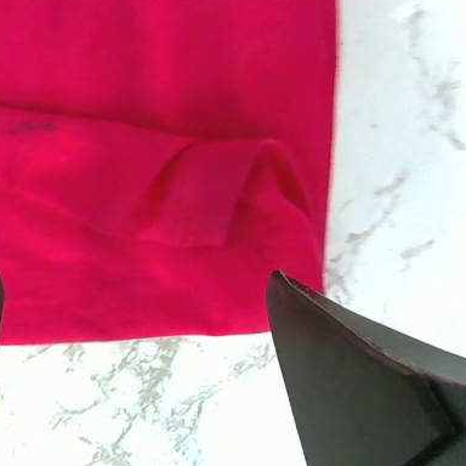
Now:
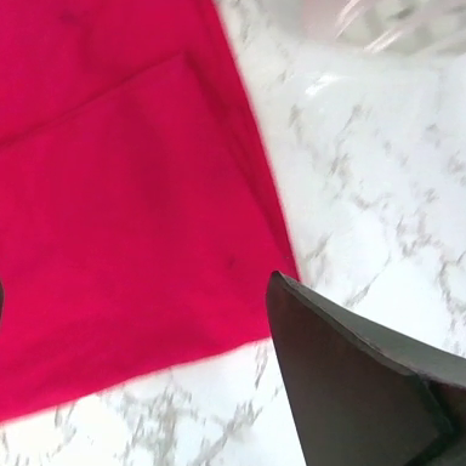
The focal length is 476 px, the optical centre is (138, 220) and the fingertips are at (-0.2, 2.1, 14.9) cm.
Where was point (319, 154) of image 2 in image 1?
[428, 72]
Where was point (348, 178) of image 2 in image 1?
[451, 110]
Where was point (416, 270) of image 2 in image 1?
out of view
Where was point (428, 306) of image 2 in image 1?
out of view
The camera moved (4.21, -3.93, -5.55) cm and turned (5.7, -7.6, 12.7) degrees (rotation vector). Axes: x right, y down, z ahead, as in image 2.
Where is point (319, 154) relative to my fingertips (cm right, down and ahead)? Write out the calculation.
In image 1: (428, 72)
Lens distortion: small
Corrected for the turn = (428, 72) rotated by (-5.7, 7.6, -12.7) degrees = (472, 42)
Parallax in x = 472 - 319 = 153 px
Pixels from centre = 472 - 138 = 334 px
Depth = (focal length * move right - pixels from centre * move ahead) / parallax = (476 * 4.21 - 334 * (-5.55)) / 153 = (2003.96 - (-1853.7)) / 153 = 3857.66 / 153 = 25.2 cm
Right of the camera = (x - centre x) * depth / focal length = (319 - 138) * 25.2 / 476 = 9.6 cm
Down from the camera = (y - centre y) * depth / focal length = (154 - 220) * 25.2 / 476 = -3.5 cm
From the fingertips = (right, down, depth) - fingertips = (9.6, -3.5, 25.2) - (-0.2, 2.1, 14.9) = (9.8, -5.6, 10.3) cm
Between the fingers? no
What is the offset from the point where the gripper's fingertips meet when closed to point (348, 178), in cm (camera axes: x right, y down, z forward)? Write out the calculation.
In image 1: (451, 110)
Lens distortion: small
Corrected for the turn = (451, 110) rotated by (-5.7, 7.6, -12.7) degrees = (510, 73)
Parallax in x = 510 - 348 = 162 px
Pixels from centre = 510 - 138 = 372 px
Depth = (focal length * move right - pixels from centre * move ahead) / parallax = (476 * 4.21 - 372 * (-5.55)) / 162 = (2003.96 - (-2064.6)) / 162 = 4068.56 / 162 = 25.1 cm
Right of the camera = (x - centre x) * depth / focal length = (348 - 138) * 25.1 / 476 = 11.1 cm
Down from the camera = (y - centre y) * depth / focal length = (178 - 220) * 25.1 / 476 = -2.2 cm
From the fingertips = (right, down, depth) - fingertips = (11.1, -2.2, 25.1) - (-0.2, 2.1, 14.9) = (11.3, -4.3, 10.2) cm
Between the fingers? no
